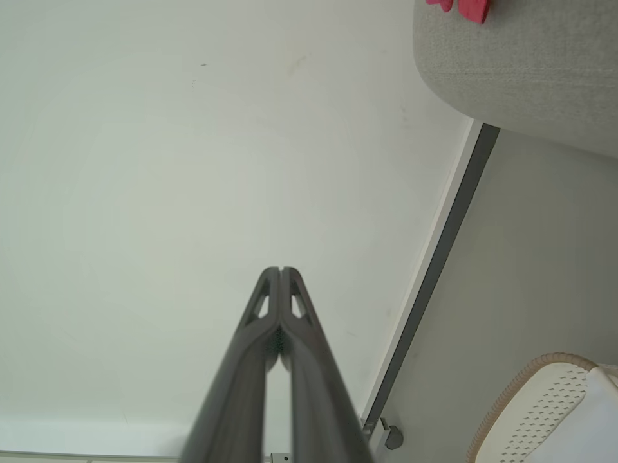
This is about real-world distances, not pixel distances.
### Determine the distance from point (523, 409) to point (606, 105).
About 41.7 centimeters, straight-line.

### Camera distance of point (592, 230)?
About 48.8 centimeters from the camera.

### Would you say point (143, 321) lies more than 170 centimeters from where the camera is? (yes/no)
no

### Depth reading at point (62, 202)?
It's 61.3 centimeters away.

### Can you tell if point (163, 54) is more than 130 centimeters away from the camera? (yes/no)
no

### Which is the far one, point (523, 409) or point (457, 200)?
That would be point (457, 200).

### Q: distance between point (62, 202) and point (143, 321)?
Estimated: 34.4 centimeters.

